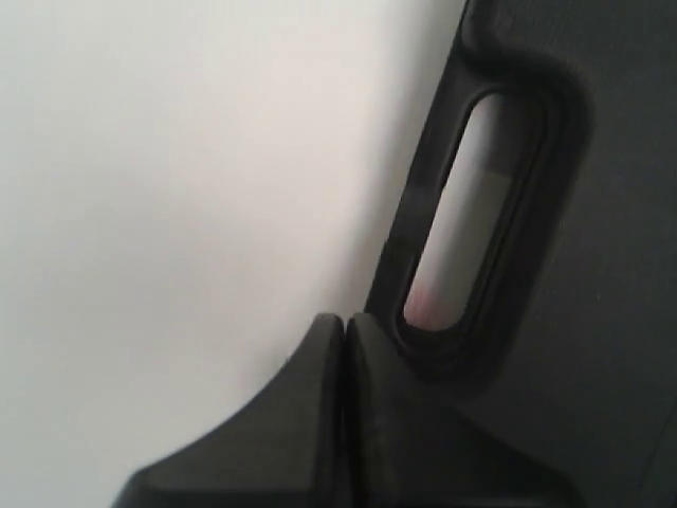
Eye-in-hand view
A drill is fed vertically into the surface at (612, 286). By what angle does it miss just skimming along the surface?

90°

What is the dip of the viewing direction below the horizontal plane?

77°

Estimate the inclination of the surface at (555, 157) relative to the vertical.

55°

